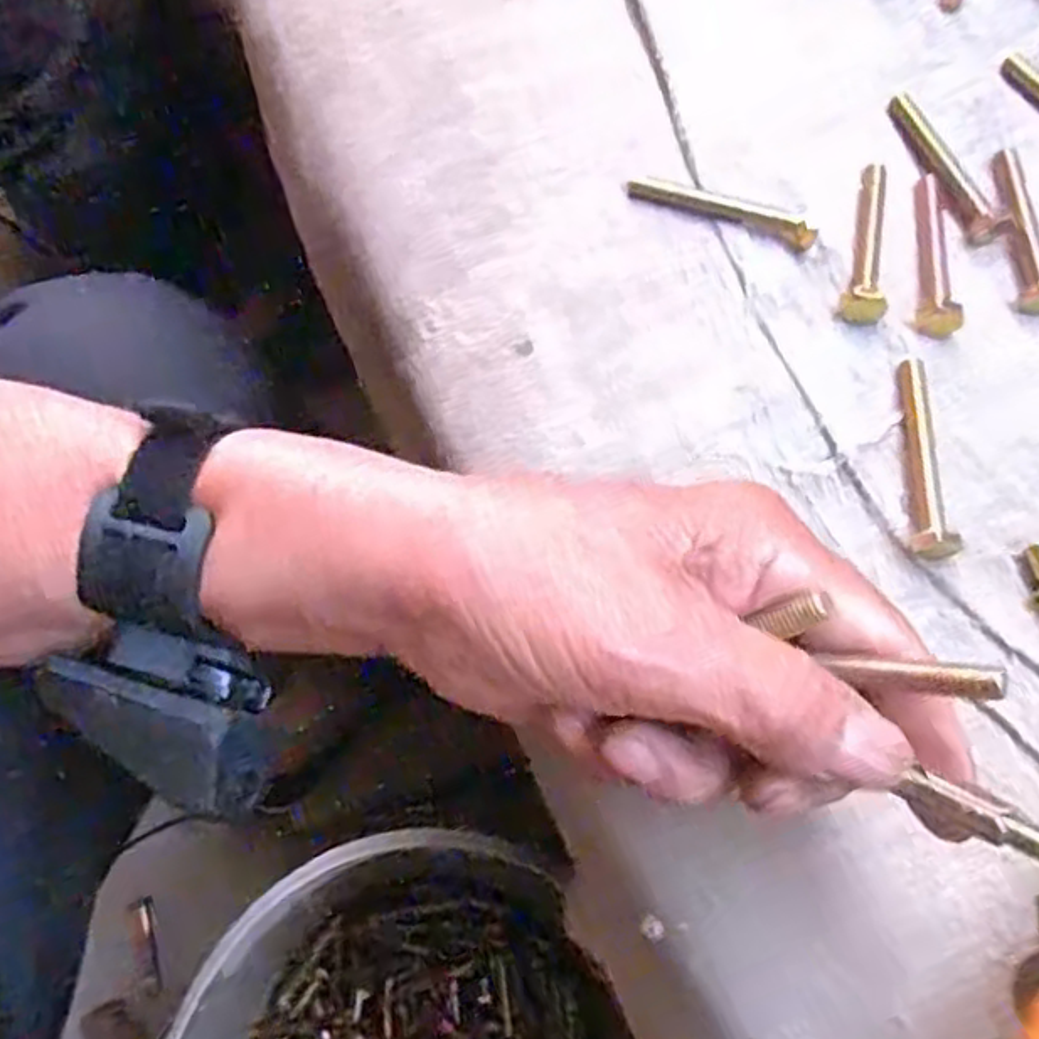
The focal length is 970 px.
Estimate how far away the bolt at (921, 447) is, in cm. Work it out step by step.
Edge pixels: (897, 366), (939, 561)
Physical span: about 6.2 cm
Span in the image = sqrt((939 - 897)^2 + (561 - 366)^2) = 199 px
Depth = focal length * physical span / span in the image = 970 * 6.2 / 199 = 30.2 cm
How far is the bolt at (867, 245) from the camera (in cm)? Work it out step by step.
Edge pixels: (882, 165), (853, 326)
Physical span: about 5.5 cm
Span in the image = sqrt((882 - 853)^2 + (326 - 165)^2) = 164 px
Depth = focal length * physical span / span in the image = 970 * 5.5 / 164 = 32.5 cm
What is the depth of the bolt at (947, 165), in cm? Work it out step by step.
Edge pixels: (895, 96), (992, 239)
Physical span: about 6.2 cm
Span in the image = sqrt((992 - 895)^2 + (239 - 96)^2) = 173 px
Depth = focal length * physical span / span in the image = 970 * 6.2 / 173 = 34.8 cm
